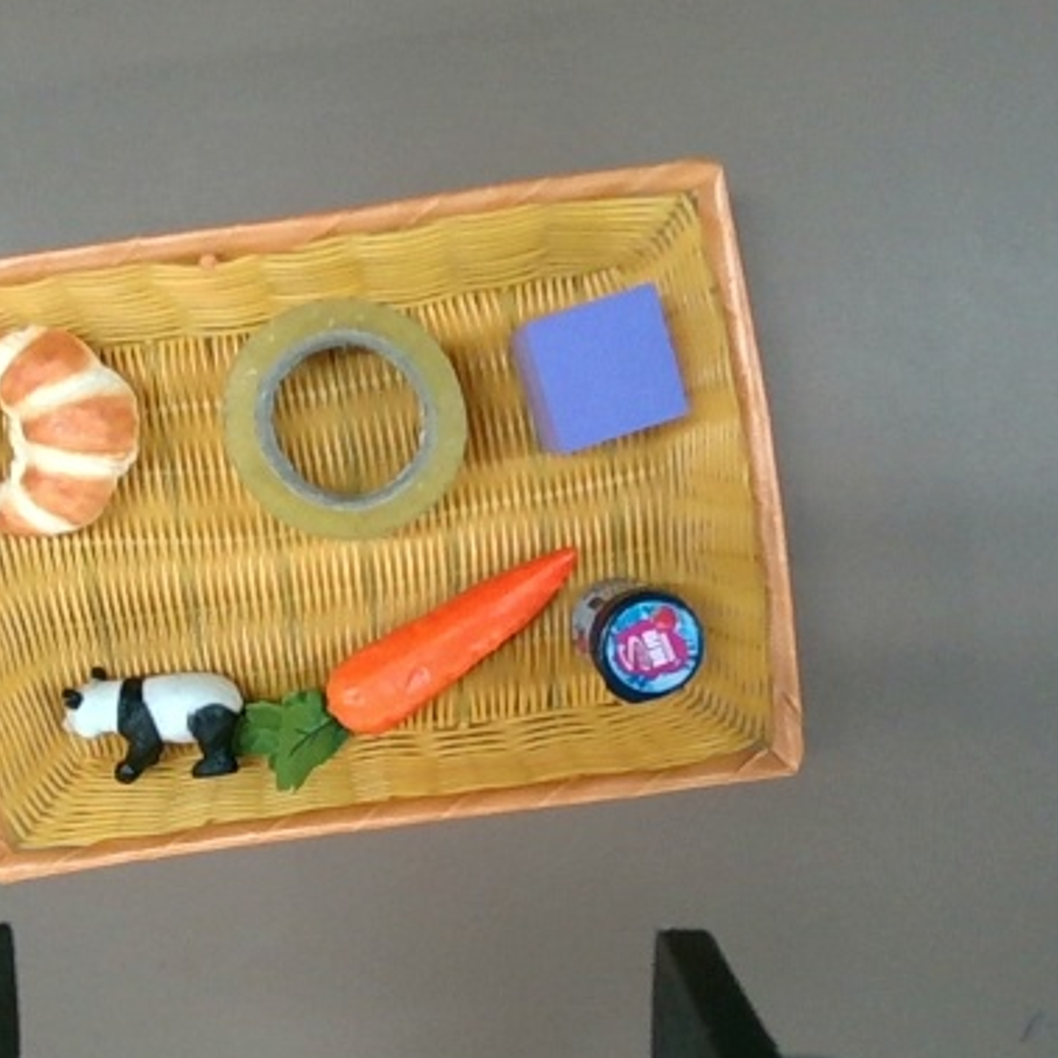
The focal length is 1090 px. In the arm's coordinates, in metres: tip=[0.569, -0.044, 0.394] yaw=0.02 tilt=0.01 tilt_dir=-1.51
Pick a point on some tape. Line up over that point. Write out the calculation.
Tape: pixel (341, 322)
Where the gripper would land: (382, 633)
Offset right in the picture ≈ -0.014 m
Offset up in the picture ≈ 0.148 m
Picture right, in the arm's axes = (cos(yaw), sin(yaw)) = (cos(0.02), sin(0.02)) = (1.000, 0.020)
Picture up, in the arm's axes = (-sin(yaw), cos(yaw)) = (-0.020, 1.000)
Move = offset right * picture right + offset up * picture up = -0.014 * (1.000, 0.020) + 0.148 * (-0.020, 1.000) = (-0.017, 0.148) m
Goal = tip + move = (0.569, -0.044) + (-0.017, 0.148) = (0.552, 0.104) m
Distance to move = sqrt((-0.017)^2 + 0.148^2) = 0.149 m
Lined up already (within 0.02 m)? 0.149 >= 0.02, so no
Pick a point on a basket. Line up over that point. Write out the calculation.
Basket: pixel (185, 579)
Where the gripper would land: (382, 633)
Offset right in the picture ≈ -0.101 m
Offset up in the picture ≈ 0.028 m
Picture right, in the arm's axes = (cos(yaw), sin(yaw)) = (cos(0.02), sin(0.02)) = (1.000, 0.020)
Picture up, in the arm's axes = (-sin(yaw), cos(yaw)) = (-0.020, 1.000)
Move = offset right * picture right + offset up * picture up = -0.101 * (1.000, 0.020) + 0.028 * (-0.020, 1.000) = (-0.102, 0.026) m
Goal = tip + move = (0.569, -0.044) + (-0.102, 0.026) = (0.467, -0.018) m
Distance to move = sqrt((-0.102)^2 + 0.026^2) = 0.105 m
Lined up already (within 0.02 m)? 0.105 >= 0.02, so no
